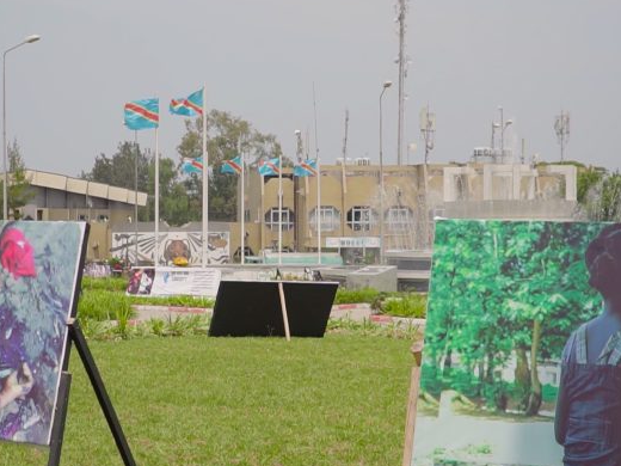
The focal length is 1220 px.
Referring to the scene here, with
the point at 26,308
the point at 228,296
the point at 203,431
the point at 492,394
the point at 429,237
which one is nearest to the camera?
the point at 492,394

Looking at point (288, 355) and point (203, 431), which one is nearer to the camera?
point (203, 431)

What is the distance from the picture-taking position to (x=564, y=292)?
17.1 ft

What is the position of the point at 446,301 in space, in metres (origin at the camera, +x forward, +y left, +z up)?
(5.41, -0.60, -0.30)

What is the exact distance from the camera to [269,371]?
50.7 feet

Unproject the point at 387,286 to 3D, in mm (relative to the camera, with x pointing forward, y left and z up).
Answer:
(41716, -2620, -1813)

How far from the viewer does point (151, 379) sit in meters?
14.4

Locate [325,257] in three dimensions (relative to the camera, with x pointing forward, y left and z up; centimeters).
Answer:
(7384, -90, -148)

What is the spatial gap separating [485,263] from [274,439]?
512 cm

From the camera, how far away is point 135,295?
30807 millimetres

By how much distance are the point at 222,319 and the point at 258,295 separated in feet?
2.52

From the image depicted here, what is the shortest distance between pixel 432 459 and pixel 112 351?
13.3 metres

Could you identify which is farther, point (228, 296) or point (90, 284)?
point (90, 284)

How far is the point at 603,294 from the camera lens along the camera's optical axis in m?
5.15

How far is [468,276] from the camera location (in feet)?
17.7

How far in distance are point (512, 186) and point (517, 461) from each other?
57.1 m

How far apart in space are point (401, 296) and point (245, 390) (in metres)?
19.2

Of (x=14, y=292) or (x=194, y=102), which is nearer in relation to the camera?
(x=14, y=292)

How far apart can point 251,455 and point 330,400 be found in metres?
3.42

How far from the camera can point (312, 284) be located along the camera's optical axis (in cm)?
2149

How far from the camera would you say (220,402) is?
12.5 meters

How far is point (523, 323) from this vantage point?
5.27 meters

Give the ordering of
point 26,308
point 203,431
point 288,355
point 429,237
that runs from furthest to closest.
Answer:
point 429,237, point 288,355, point 203,431, point 26,308
